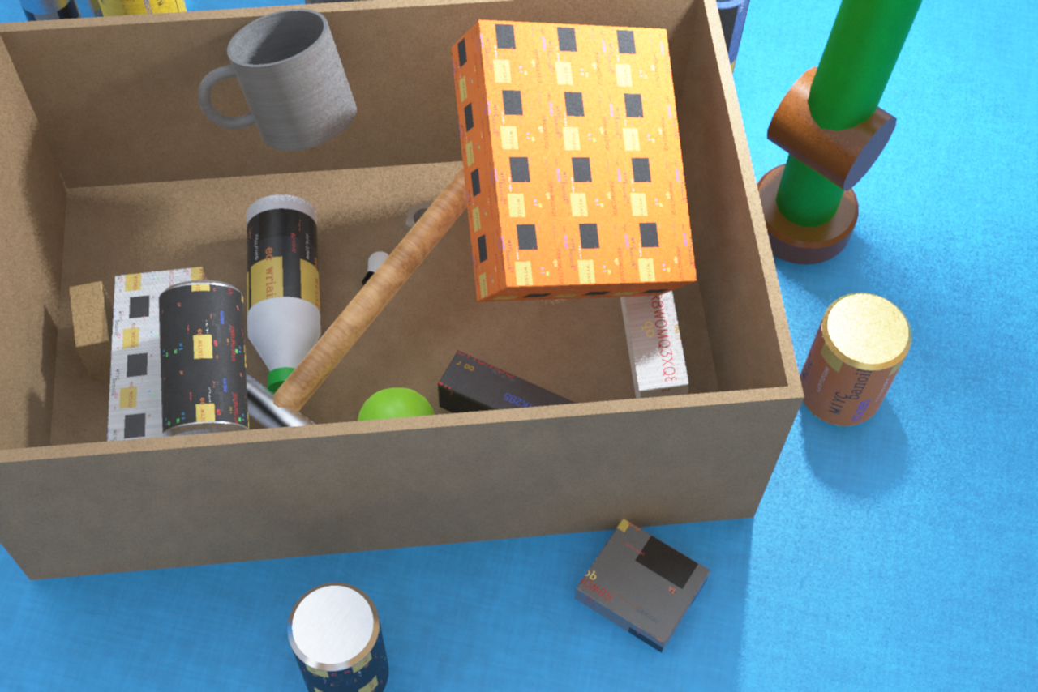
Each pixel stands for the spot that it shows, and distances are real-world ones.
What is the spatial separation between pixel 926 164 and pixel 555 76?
1.517 ft

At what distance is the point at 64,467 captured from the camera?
99.2 centimetres

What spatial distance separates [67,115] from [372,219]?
0.286 meters

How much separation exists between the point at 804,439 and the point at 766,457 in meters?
0.155

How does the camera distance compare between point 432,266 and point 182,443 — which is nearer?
point 182,443

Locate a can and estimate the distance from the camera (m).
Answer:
[203, 359], 1.099 m

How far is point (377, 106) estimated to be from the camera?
1.294 metres

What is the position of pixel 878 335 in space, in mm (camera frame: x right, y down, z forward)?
(294, -9, 1166)

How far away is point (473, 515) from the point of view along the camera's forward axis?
3.738 feet

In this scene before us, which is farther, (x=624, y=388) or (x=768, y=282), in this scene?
(x=624, y=388)

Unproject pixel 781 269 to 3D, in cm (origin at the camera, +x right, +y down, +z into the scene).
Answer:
(24.4, -7.1, 132.7)

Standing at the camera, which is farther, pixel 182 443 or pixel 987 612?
pixel 987 612

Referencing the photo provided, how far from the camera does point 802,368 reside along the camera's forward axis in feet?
4.184

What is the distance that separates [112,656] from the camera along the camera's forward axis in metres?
1.134

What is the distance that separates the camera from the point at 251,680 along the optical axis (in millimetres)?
1127

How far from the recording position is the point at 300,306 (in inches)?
48.28

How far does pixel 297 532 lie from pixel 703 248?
0.440m

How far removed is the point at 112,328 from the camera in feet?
4.053
